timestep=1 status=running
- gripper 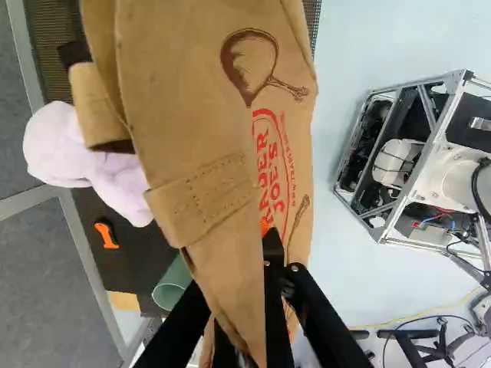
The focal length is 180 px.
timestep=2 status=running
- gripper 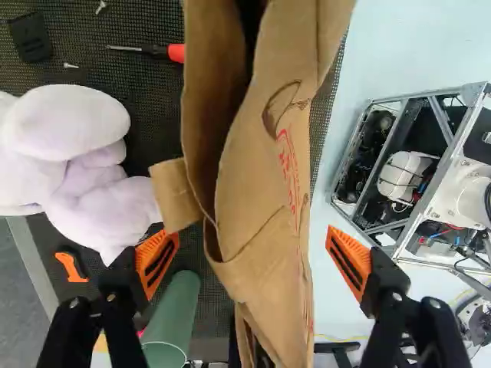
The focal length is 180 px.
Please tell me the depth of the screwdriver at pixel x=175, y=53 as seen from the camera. 286 mm
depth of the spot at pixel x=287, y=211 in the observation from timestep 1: 269 mm
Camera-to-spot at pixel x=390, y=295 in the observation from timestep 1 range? 1459 mm
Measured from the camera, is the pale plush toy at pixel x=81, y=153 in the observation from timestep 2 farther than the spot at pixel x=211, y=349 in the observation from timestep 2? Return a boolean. false
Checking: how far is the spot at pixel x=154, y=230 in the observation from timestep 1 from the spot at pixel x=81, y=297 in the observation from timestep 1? 378 mm
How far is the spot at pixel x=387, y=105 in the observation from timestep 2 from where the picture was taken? 920 mm
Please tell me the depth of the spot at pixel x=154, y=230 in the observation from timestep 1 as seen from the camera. 542 mm
